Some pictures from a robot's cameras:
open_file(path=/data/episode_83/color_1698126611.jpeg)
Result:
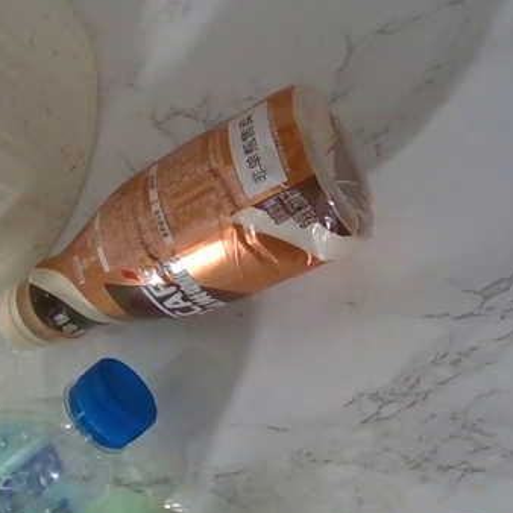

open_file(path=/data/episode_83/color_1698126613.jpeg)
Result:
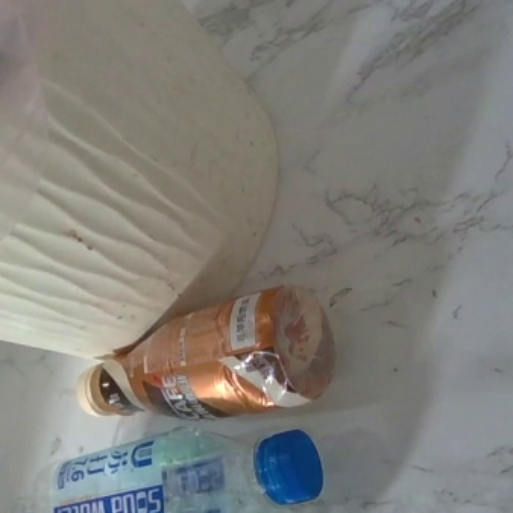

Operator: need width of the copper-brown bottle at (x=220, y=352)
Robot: 5.3 cm
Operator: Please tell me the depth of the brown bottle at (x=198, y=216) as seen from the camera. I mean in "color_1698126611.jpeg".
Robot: 19.1 cm
